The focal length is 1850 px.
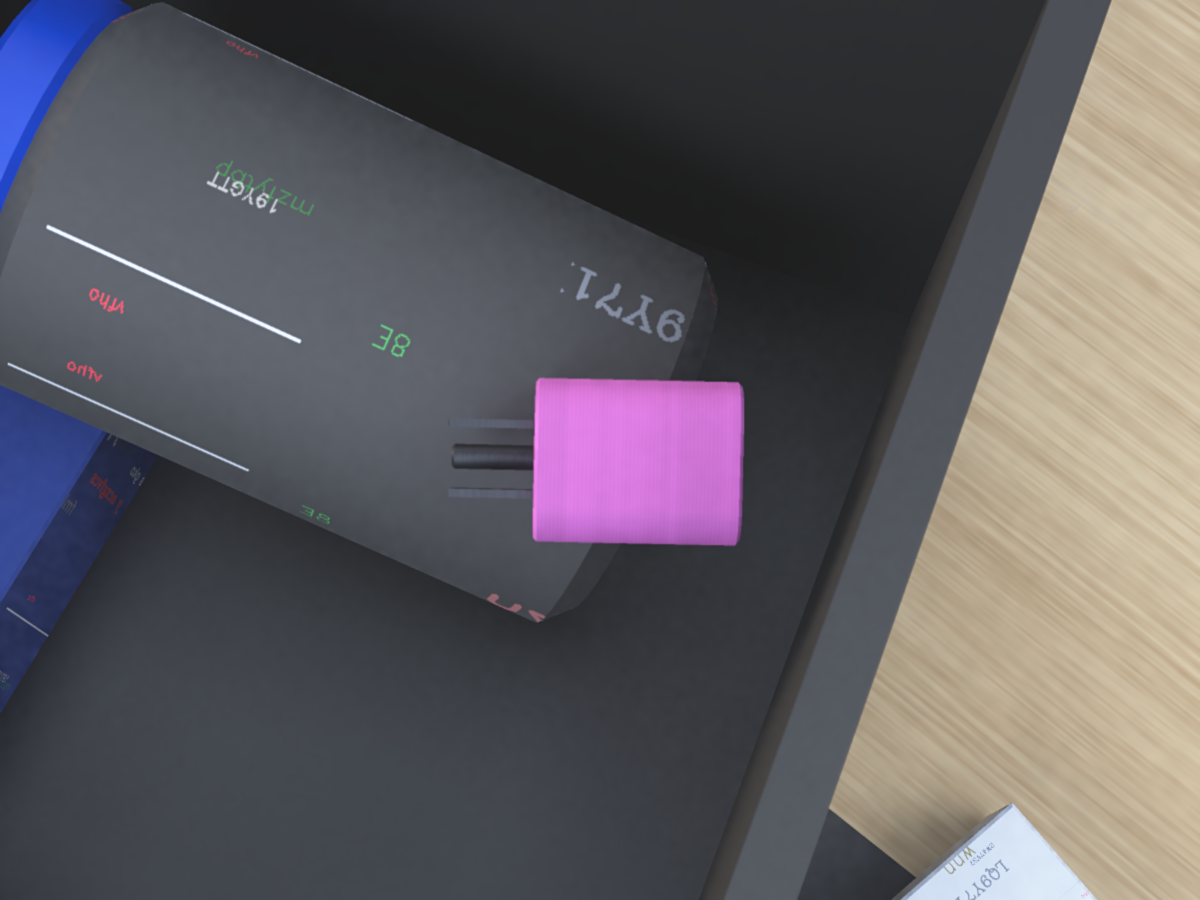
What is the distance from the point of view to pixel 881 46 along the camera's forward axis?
356mm

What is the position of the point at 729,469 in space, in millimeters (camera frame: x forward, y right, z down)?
(326, 23, 3)

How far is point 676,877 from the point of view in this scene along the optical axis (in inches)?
16.85

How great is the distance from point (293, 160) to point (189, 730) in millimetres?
151

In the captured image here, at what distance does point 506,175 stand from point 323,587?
12.2cm

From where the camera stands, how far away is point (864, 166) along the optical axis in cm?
40.3

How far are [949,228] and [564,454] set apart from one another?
0.13 meters

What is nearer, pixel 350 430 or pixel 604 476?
pixel 604 476

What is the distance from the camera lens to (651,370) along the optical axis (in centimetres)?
36.4

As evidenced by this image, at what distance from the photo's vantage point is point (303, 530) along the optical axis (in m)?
0.45

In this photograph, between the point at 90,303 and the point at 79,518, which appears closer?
the point at 90,303

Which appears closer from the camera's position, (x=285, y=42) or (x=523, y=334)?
(x=523, y=334)

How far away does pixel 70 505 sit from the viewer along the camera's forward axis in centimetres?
42.2

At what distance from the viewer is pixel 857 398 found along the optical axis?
1.516ft

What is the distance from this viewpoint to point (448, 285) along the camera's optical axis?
35.9 cm

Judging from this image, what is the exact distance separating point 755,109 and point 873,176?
1.21 inches

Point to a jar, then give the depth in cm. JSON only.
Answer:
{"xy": [310, 289], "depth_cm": 35.4}

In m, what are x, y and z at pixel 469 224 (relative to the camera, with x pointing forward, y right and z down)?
(0.365, -0.026, -0.045)
